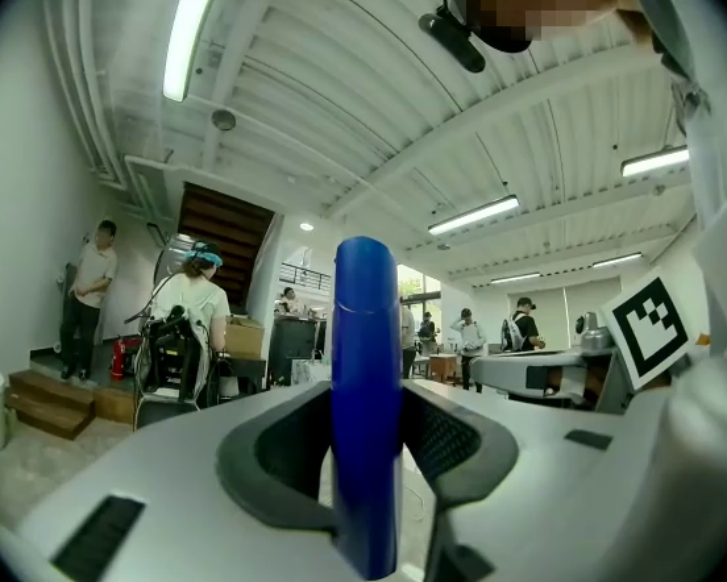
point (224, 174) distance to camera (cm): 186
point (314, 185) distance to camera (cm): 229
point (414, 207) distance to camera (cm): 261
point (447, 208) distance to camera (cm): 256
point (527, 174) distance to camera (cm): 168
